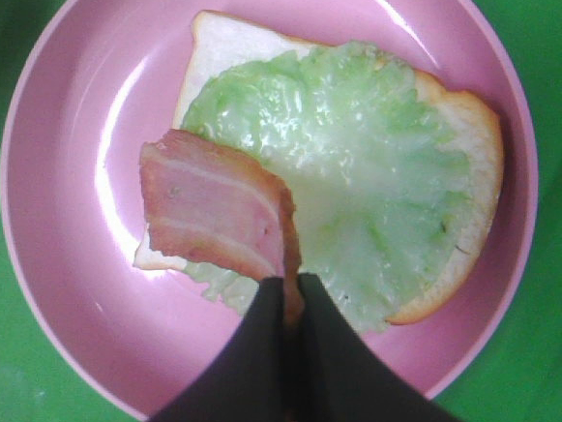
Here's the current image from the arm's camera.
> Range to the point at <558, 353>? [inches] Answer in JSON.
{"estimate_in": 8.6}
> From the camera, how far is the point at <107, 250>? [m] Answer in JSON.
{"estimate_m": 0.221}
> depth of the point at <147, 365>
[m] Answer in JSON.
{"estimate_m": 0.219}
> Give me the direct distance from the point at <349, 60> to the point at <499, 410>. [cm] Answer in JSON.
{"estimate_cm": 16.9}
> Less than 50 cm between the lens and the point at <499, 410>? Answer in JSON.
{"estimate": true}
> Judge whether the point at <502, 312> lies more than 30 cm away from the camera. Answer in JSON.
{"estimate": false}
